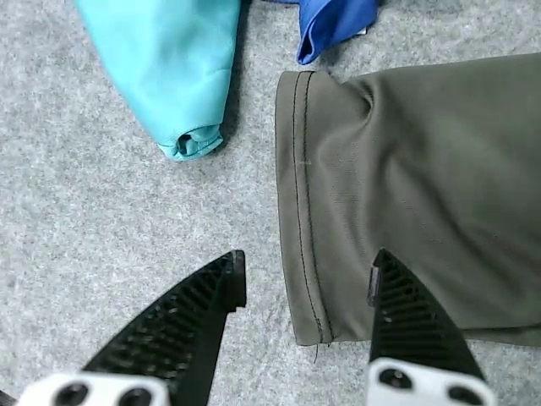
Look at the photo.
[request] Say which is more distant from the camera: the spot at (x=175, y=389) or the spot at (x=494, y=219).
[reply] the spot at (x=494, y=219)
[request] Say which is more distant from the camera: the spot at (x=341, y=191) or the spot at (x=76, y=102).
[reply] the spot at (x=76, y=102)
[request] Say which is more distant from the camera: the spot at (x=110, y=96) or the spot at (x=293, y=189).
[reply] the spot at (x=110, y=96)
